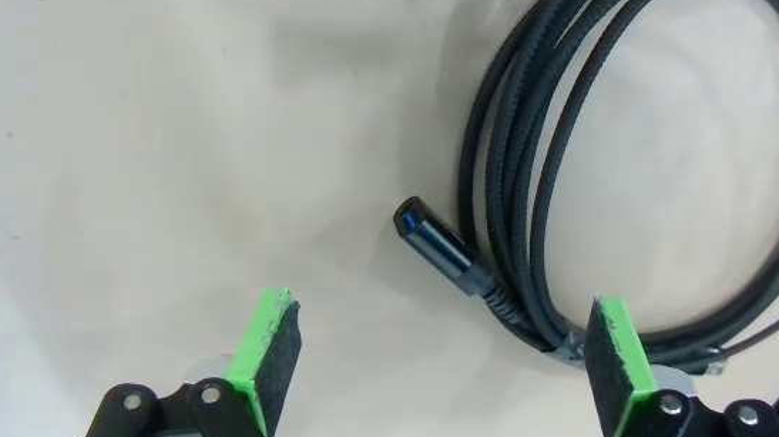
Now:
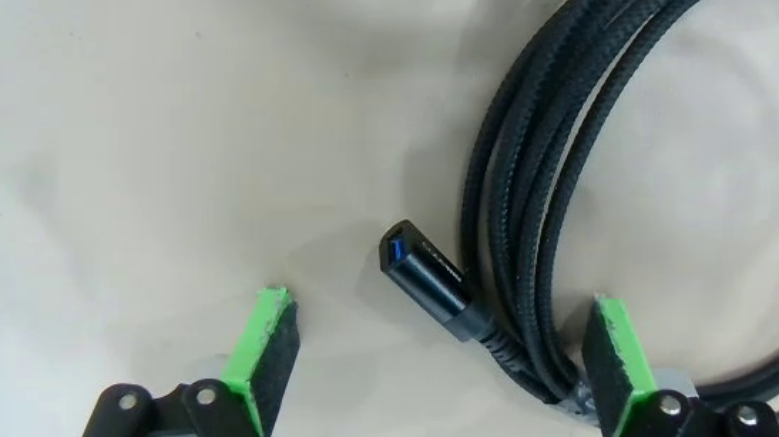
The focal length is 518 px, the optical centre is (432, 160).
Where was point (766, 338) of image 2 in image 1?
[727, 284]
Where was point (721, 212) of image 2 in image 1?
[672, 172]
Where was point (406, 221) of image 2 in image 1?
[414, 197]
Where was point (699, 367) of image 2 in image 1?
[671, 316]
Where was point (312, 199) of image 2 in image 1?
[324, 189]
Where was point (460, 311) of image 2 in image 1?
[467, 267]
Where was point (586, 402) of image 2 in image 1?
[576, 353]
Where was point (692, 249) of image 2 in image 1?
[652, 207]
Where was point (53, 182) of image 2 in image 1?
[69, 198]
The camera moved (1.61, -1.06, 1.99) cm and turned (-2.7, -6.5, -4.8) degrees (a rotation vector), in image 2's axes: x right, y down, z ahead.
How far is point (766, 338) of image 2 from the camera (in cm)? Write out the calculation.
Match in image 1: (727, 284)
Lens distortion: too large to triangulate
Estimated depth ≈ 14.9 cm
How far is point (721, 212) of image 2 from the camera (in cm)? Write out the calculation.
Match in image 1: (672, 172)
Lens distortion: too large to triangulate
Estimated depth ≈ 13.1 cm
